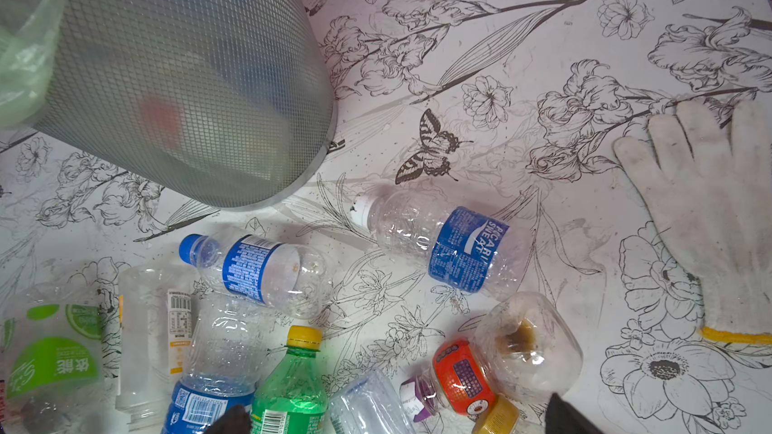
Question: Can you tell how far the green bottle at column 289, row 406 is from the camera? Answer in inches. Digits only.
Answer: 9.6

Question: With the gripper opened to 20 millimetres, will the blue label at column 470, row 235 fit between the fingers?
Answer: nope

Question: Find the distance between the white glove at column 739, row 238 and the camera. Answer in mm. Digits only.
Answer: 270

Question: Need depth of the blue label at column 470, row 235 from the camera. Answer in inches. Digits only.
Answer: 9.7

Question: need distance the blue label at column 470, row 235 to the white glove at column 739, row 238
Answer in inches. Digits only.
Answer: 9.7

